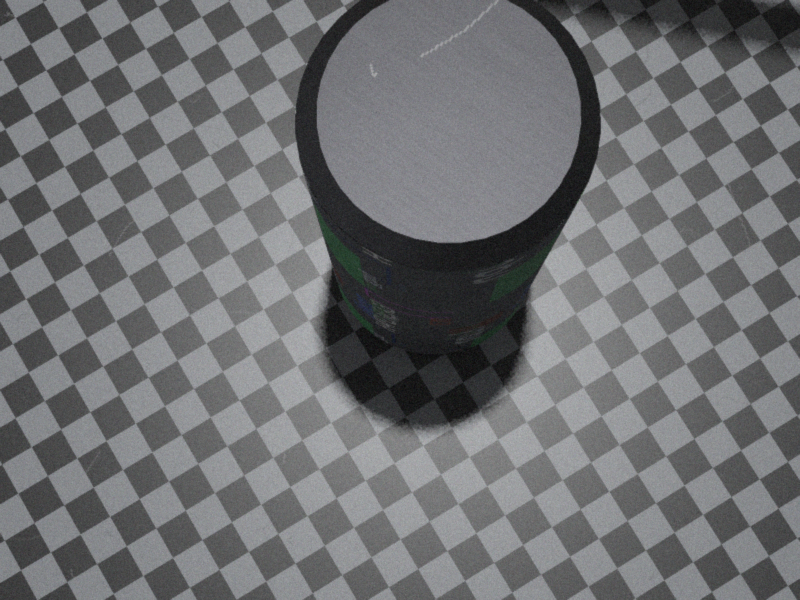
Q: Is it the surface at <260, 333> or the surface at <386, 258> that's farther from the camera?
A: The surface at <260, 333>.
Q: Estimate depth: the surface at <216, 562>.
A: 34.7 centimetres.
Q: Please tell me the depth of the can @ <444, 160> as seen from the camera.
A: 22.5 centimetres.
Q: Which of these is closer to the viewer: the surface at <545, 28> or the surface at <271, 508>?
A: The surface at <545, 28>.
